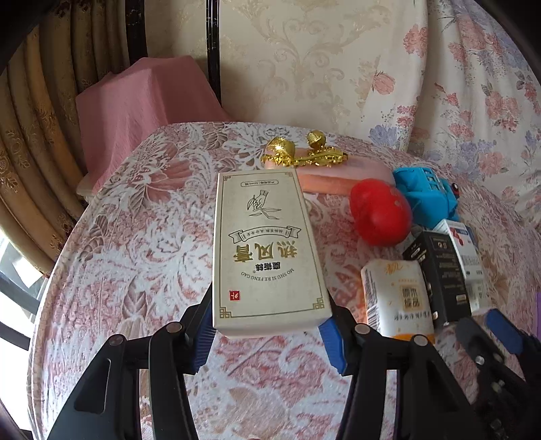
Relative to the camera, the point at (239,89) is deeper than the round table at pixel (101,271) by 39.0 centimetres.
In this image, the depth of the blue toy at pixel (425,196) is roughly 16.8 centimetres.
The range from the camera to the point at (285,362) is 12.2 centimetres.
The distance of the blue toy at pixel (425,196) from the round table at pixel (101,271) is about 33.3 centimetres.
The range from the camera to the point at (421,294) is 12.1 centimetres.
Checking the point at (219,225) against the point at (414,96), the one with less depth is the point at (219,225).
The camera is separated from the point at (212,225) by 18.8 centimetres.
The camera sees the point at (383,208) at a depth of 14.6 centimetres.
